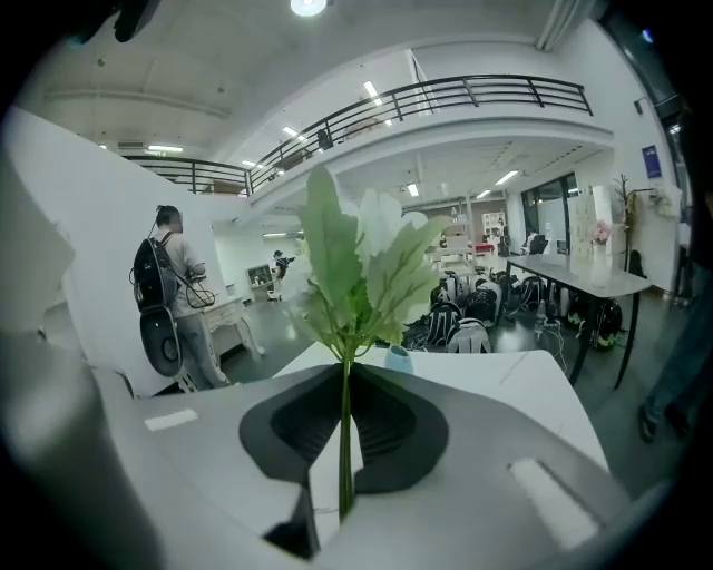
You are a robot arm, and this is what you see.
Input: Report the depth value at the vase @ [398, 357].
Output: ~27.3cm.
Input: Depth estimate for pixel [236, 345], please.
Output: ~183.5cm.
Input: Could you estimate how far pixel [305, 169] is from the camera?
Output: ~265.0cm.
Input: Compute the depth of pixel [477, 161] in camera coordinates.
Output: ~247.1cm.
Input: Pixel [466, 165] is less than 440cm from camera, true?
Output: Yes.
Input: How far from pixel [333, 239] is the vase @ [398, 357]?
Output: ~26.4cm.
